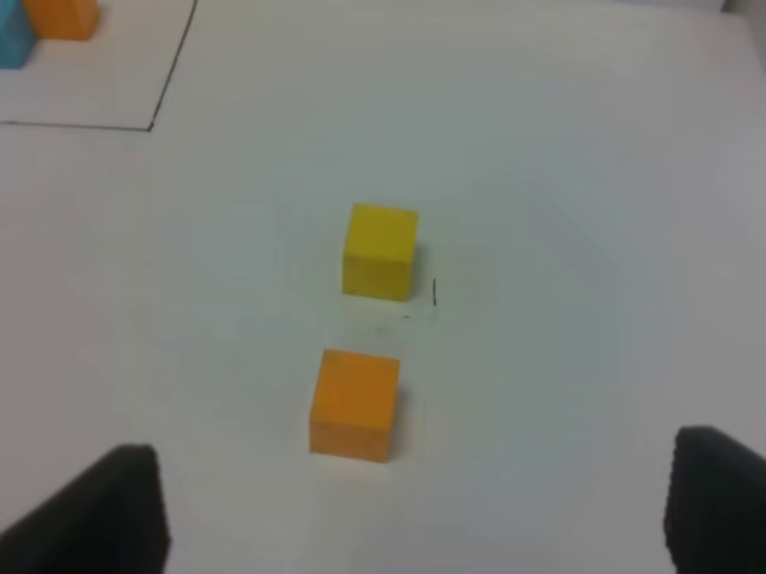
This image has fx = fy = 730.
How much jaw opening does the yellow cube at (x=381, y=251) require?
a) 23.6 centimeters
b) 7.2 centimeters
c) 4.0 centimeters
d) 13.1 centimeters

c

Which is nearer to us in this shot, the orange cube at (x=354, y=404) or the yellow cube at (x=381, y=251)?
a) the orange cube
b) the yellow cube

a

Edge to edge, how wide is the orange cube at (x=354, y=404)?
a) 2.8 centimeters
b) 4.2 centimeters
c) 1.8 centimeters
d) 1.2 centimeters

b

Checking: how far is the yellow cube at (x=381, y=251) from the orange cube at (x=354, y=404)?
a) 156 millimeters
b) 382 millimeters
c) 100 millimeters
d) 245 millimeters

c

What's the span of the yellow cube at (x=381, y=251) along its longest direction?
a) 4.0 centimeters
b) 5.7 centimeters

b

